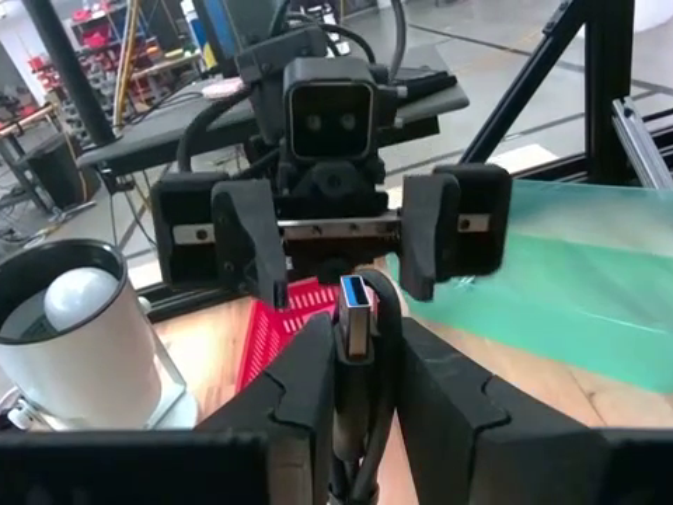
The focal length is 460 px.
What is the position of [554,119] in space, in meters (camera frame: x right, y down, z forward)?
(1.246, -0.760, 2.635)

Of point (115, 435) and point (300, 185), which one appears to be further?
point (300, 185)

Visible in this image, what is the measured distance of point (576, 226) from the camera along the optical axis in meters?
0.484

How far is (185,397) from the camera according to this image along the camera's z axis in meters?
0.437

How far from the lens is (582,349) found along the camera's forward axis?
13.63 inches

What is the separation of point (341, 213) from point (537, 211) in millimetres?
343

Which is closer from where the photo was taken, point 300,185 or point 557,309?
point 300,185

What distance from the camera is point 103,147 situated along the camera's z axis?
0.915 metres

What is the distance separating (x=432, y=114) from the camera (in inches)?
31.62

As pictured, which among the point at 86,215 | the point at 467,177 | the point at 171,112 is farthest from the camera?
the point at 86,215

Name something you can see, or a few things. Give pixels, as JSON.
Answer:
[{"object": "dark USB cable", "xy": [356, 316]}]

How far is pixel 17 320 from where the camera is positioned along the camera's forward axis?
329 mm

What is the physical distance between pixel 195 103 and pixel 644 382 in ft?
3.149

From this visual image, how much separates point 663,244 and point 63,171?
4150 millimetres

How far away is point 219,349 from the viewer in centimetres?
50.4

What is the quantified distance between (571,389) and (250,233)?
0.286 metres

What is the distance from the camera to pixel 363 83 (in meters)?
0.221

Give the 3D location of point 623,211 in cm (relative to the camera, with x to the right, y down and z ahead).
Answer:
(27.8, -4.0, 44.7)
